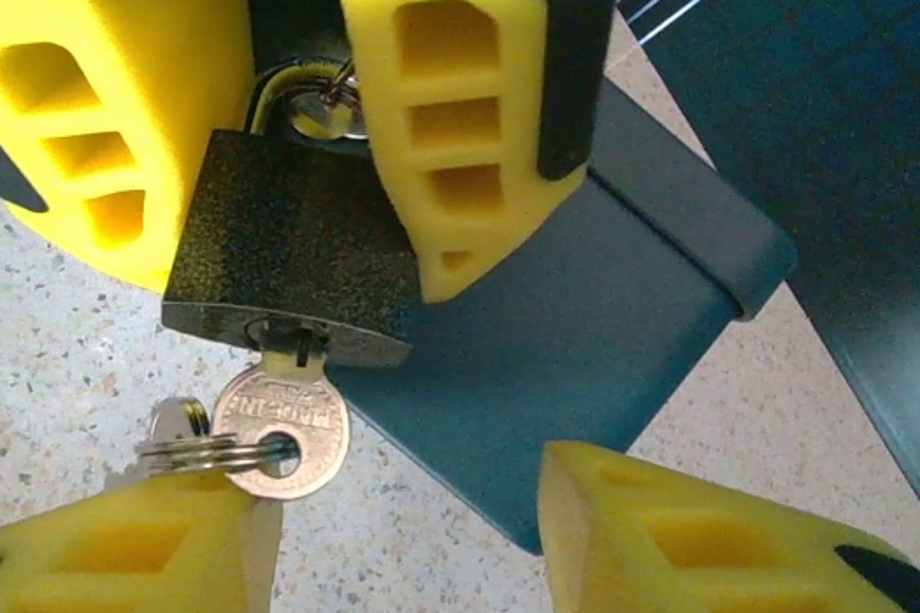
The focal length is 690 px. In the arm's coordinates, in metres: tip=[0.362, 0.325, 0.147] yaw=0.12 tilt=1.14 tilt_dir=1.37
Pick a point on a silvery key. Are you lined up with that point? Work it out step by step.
Silvery key: pixel (281, 429)
Spot straight below the gripper: (133, 570)
Gap right in the image ≈ -0.023 m, ignoring height (the point only appears right of the landing spot because of the viewpoint)
Gap up in the image ≈ 0.002 m
Image right, in the arm's axes = (cos(yaw), sin(yaw)) = (cos(0.12), sin(0.12)) = (0.993, 0.120)
Image up, in the arm's axes = (-sin(yaw), cos(yaw)) = (-0.120, 0.993)
Move = gap right × image right + gap up × image up = -0.023 × (0.993, 0.120) + 0.002 × (-0.120, 0.993) = (-0.023, -0.001) m
New position = tip + move = (0.362, 0.325) + (-0.023, -0.001) = (0.339, 0.324) m
Distance to move = √((-0.023)² + (-0.001)²) = 0.023 m
Lined up (within 0.02 m)? 0.023 ≥ 0.02, so no
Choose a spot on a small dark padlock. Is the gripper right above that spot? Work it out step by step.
Small dark padlock: pixel (297, 253)
Spot straight below the gripper: (133, 570)
Gap right in the image ≈ -0.027 m, ignoring height (the point only appears right of the landing spot because of the viewpoint)
Gap up in the image ≈ 0.018 m
Image right, in the arm's axes = (cos(yaw), sin(yaw)) = (cos(0.12), sin(0.12)) = (0.993, 0.120)
Image up, in the arm's axes = (-sin(yaw), cos(yaw)) = (-0.120, 0.993)
Move = gap right × image right + gap up × image up = -0.027 × (0.993, 0.120) + 0.018 × (-0.120, 0.993) = (-0.029, 0.015) m
New position = tip + move = (0.362, 0.325) + (-0.029, 0.015) = (0.333, 0.340) m
Distance to move = √((-0.029)² + 0.015²) = 0.033 m
Lined up (within 0.02 m)? 0.033 ≥ 0.02, so no
